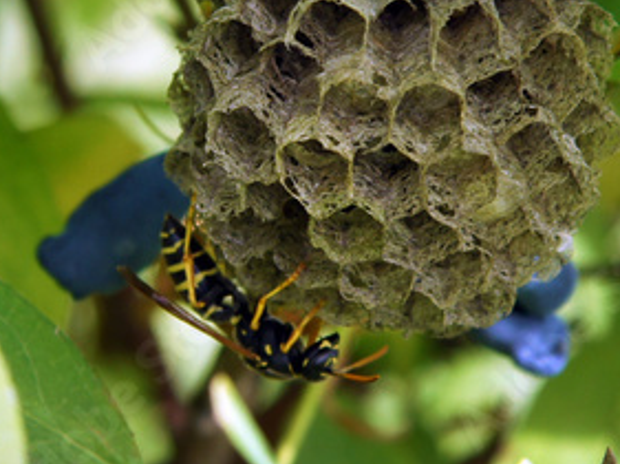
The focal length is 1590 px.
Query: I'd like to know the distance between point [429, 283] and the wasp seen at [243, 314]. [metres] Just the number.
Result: 0.02
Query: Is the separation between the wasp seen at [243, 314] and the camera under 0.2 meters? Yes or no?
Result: Yes
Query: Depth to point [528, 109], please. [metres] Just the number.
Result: 0.12
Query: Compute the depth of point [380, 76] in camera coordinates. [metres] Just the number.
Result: 0.12
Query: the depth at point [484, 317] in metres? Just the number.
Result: 0.12
